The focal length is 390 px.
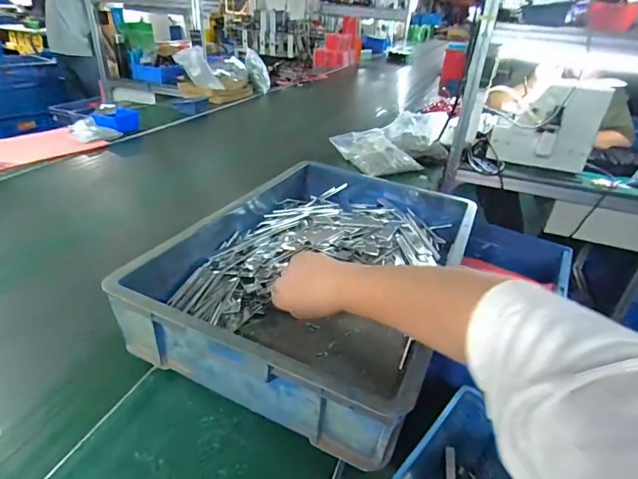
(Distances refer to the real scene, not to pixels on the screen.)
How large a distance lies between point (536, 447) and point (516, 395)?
0.04 metres

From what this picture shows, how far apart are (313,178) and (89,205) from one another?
845mm

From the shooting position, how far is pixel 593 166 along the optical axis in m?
1.47

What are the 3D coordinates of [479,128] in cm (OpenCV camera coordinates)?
(58.2, -40.1, 142.3)

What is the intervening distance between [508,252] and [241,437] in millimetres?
1305

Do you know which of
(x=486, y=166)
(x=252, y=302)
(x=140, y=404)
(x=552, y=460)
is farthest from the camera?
(x=486, y=166)

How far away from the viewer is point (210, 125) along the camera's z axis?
1.92m

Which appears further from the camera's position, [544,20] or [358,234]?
[544,20]

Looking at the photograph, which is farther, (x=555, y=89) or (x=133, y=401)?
(x=555, y=89)

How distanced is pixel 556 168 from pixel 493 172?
0.21m

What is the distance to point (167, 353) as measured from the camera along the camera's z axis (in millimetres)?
542

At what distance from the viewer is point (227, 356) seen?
45.4 cm

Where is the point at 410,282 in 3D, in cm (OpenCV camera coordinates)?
(9.6, 4.5, 41.2)

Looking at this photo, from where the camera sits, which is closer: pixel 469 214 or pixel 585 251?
pixel 469 214

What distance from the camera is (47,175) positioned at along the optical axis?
1219mm

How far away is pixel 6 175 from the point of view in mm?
1126

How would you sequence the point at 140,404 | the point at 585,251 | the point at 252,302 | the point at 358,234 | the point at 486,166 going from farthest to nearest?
the point at 585,251 → the point at 486,166 → the point at 358,234 → the point at 252,302 → the point at 140,404

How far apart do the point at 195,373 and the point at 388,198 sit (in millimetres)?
585

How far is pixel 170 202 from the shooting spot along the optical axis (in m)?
1.60

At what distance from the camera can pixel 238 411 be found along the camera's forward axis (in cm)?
51.2

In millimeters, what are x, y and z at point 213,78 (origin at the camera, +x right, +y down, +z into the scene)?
(-547, -835, 2041)

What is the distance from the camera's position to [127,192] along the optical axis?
1.46m

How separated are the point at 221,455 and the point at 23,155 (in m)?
1.25
